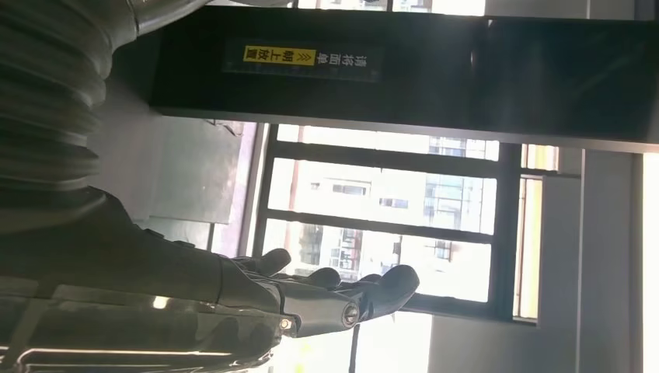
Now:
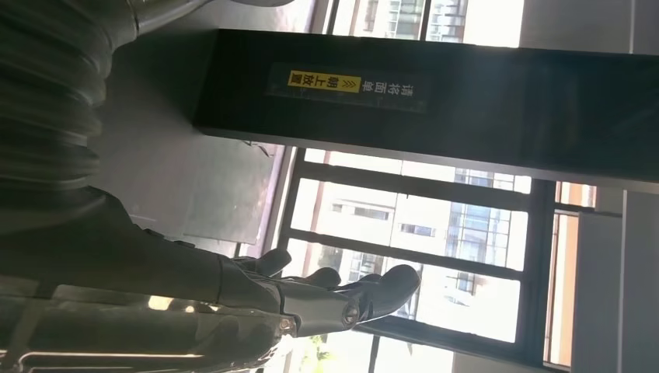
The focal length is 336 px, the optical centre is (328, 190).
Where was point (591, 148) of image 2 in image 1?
[532, 109]
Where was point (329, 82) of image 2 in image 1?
[285, 56]
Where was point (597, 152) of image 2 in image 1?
[538, 113]
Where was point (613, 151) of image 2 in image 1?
[552, 111]
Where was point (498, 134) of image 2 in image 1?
[448, 99]
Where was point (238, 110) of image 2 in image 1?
[195, 89]
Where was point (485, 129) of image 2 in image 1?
[436, 95]
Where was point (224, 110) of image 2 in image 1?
[181, 89]
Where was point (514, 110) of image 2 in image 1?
[462, 76]
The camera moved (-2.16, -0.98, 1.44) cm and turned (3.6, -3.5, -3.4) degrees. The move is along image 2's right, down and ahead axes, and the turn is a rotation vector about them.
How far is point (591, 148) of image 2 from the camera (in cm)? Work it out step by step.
In image 1: (532, 109)
Lens distortion: small
Without the rotation = (532, 109) rotated by (-3.6, 3.5, 3.4) degrees = (562, 141)
Shift in x = 562 - 591 = -29 px
Pixels from centre = 562 - 328 = 234 px
Depth = (focal length × move right - pixels from centre × move ahead) / shift = (336 × (-2.16) - 234 × 1.44) / (-29) = (-725.76 - 336.96) / (-29) = -1062.72 / (-29) = 36.6 cm
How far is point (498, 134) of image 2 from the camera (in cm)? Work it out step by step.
In image 1: (448, 99)
Lens distortion: small
Without the rotation = (448, 99) rotated by (-3.6, 3.5, 3.4) degrees = (474, 127)
Shift in x = 474 - 498 = -24 px
Pixels from centre = 474 - 328 = 146 px
Depth = (focal length × move right - pixels from centre × move ahead) / shift = (336 × (-2.16) - 146 × 1.44) / (-24) = (-725.76 - 210.24) / (-24) = -936 / (-24) = 39.0 cm
